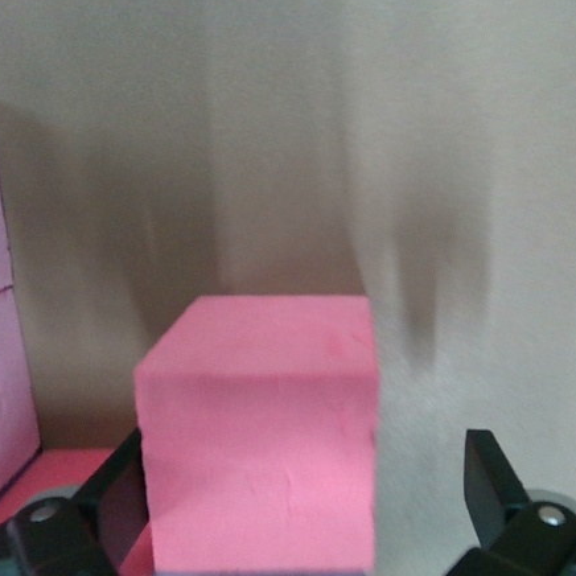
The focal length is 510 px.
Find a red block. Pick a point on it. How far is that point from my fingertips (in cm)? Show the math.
Where the fingertips would meet: pixel (314, 458), depth ~ 16.4 cm
Red block: pixel (260, 452), depth ~ 12.3 cm
Forward = object depth - fingertip depth = 12.3 - 16.4 = -4.1 cm
Right of the fingertips ~ -1.0 cm
Down from the fingertips ~ -1.7 cm
Total distance = sqrt(forward**2 + right**2 + down**2) = sqrt((-4.1)**2 + (-1.0)**2 + (-1.7)**2) = 4.5 cm
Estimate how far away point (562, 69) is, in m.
0.160
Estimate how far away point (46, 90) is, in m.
0.160
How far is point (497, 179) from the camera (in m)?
0.168
